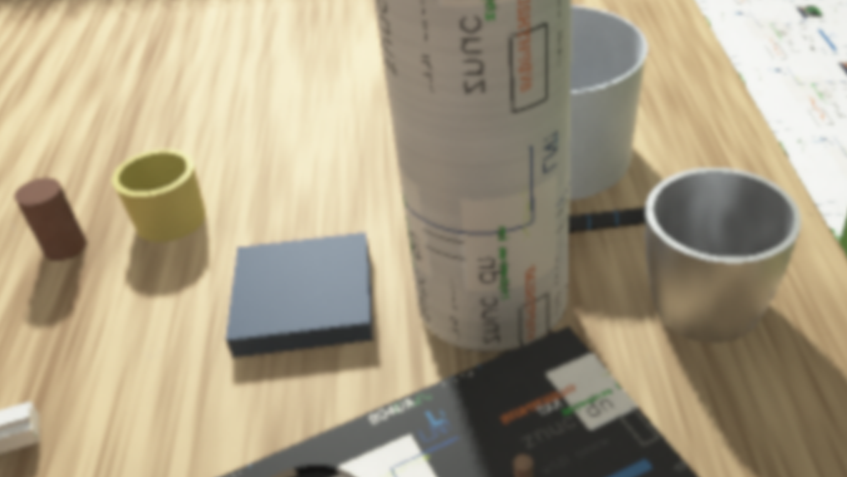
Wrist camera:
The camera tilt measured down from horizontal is 40°.
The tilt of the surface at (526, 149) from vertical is 0°.
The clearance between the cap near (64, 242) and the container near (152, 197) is 17 millimetres.
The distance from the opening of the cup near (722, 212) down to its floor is 36 millimetres.
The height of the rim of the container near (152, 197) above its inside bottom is 22 millimetres.
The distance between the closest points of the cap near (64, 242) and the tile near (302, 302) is 67 millimetres.
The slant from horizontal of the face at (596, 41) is 87°.
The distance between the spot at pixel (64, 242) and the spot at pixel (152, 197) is 40 millimetres.
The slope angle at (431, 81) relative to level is 90°.
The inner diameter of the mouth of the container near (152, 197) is 26 millimetres.
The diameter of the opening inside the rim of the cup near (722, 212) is 45 millimetres.
